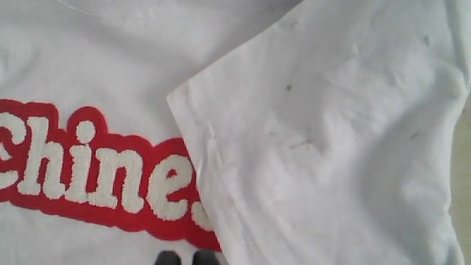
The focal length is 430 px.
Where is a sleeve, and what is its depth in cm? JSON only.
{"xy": [317, 129], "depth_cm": 24.2}
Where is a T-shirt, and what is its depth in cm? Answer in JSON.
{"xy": [262, 119], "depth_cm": 26.1}
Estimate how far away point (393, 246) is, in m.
0.224
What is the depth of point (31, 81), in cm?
37.5
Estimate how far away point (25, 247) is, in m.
0.355
